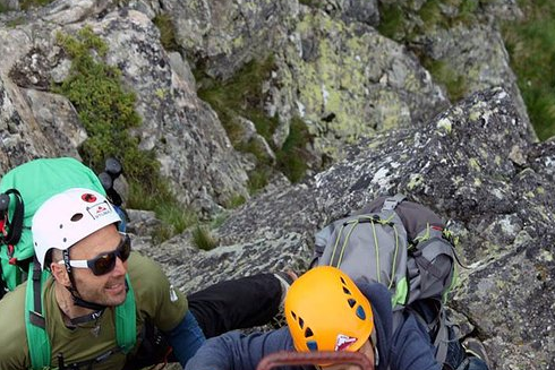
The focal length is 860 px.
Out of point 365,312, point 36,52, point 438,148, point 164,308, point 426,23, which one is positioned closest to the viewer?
point 365,312

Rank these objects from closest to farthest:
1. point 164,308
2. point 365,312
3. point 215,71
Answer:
point 365,312 → point 164,308 → point 215,71

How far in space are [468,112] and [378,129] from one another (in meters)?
4.92

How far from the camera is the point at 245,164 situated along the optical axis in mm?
11623

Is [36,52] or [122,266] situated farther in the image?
[36,52]

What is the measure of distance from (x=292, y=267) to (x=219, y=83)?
5506mm

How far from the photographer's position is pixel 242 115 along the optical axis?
12230mm

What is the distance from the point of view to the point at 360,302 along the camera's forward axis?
180 inches

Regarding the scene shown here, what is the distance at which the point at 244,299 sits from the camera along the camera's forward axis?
6506 millimetres

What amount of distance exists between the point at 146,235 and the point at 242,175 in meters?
2.40

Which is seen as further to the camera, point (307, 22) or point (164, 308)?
point (307, 22)

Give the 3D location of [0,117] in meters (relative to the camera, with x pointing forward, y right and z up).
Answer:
(9.11, -2.93, 0.72)

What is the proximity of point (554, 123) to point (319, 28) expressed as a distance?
14.4ft

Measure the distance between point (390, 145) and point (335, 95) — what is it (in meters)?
4.69

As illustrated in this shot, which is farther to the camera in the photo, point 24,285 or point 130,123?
point 130,123

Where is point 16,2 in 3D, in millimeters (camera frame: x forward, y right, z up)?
(10997, -3317, 2314)

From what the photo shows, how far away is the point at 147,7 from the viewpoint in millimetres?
11474

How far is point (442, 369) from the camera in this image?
515 cm

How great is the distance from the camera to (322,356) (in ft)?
9.07

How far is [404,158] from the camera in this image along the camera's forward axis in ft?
25.2

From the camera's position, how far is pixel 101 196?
5.24 meters

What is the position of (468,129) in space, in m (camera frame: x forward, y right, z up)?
(7.90, 1.75, 0.51)

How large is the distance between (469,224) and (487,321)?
2.95ft
